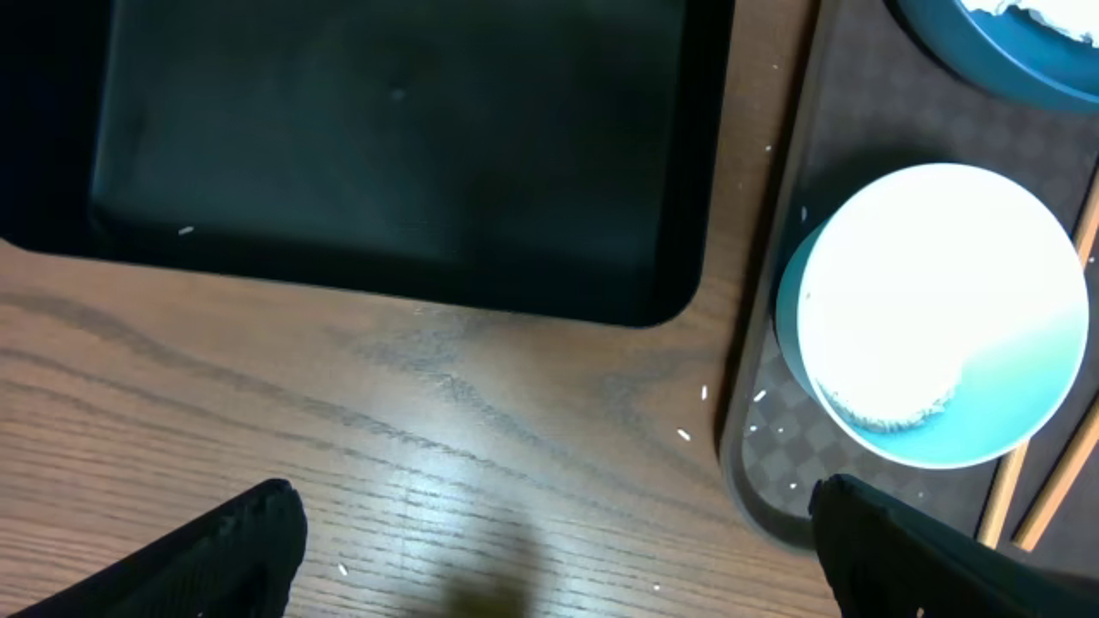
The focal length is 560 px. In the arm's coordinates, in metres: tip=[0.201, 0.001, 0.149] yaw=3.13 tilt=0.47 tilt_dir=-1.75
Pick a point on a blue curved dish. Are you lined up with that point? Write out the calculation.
Blue curved dish: at (1020, 66)
Going straight down, the gripper lands at: (521, 385)
Offset right in the picture ≈ 0.190 m
Offset up in the picture ≈ 0.131 m
Picture right, in the arm's axes = (cos(yaw), sin(yaw)) = (cos(3.13), sin(3.13)) = (-1.000, 0.012)
Picture up, in the arm's axes = (-sin(yaw), cos(yaw)) = (-0.012, -1.000)
Move = offset right × picture right + offset up × picture up = 0.190 × (-1.000, 0.012) + 0.131 × (-0.012, -1.000) = (-0.192, -0.129) m
Target = tip + move = (0.201, 0.001) + (-0.192, -0.129) = (0.009, -0.128) m
Length of the move = √((-0.192)² + (-0.129)²) = 0.231 m
Lined up (within 0.02 m)? 0.231 ≥ 0.02, so no
